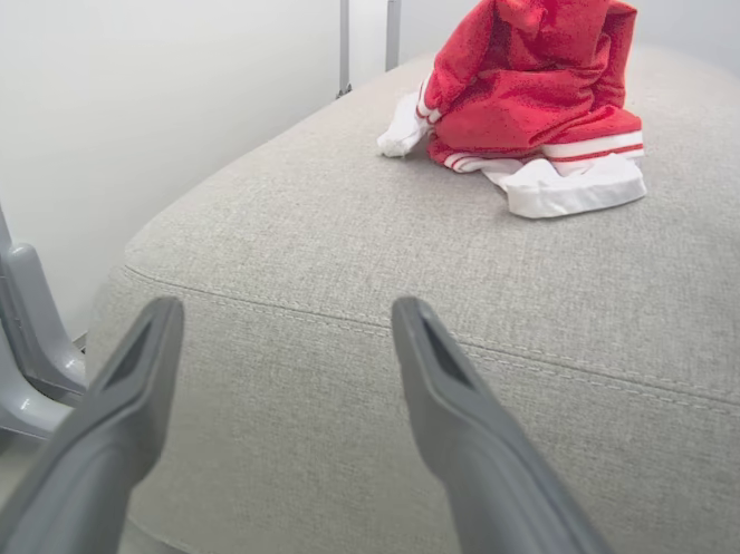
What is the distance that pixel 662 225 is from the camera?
0.326 m

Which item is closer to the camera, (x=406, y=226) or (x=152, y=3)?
(x=406, y=226)

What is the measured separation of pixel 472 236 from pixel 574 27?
0.465 feet

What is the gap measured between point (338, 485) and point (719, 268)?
228 mm

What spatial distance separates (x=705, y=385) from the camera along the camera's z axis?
0.251m

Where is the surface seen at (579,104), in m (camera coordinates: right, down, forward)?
(0.132, -0.110, 0.360)

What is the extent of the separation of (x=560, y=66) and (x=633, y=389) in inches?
8.29

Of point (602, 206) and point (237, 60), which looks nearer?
point (602, 206)

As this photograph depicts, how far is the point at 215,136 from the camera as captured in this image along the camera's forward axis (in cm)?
93.5

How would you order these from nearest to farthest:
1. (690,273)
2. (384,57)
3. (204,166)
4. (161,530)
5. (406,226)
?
(690,273), (406,226), (161,530), (204,166), (384,57)

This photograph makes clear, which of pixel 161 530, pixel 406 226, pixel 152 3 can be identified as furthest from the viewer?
pixel 152 3

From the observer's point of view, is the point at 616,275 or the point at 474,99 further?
the point at 474,99

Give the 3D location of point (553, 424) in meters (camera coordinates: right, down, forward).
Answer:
(0.083, 0.067, 0.260)

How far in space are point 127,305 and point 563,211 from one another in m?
0.276

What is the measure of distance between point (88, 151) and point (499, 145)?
532mm

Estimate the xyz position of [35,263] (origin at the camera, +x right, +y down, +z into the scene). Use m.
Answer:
(-0.388, -0.016, 0.590)

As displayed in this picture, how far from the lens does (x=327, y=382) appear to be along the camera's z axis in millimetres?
291

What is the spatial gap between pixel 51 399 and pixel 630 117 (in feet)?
2.160

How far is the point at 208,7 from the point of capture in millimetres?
851

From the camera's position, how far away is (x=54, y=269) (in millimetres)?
631

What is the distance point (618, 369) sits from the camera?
0.259 meters

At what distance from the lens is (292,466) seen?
0.311 m

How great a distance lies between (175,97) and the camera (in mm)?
809
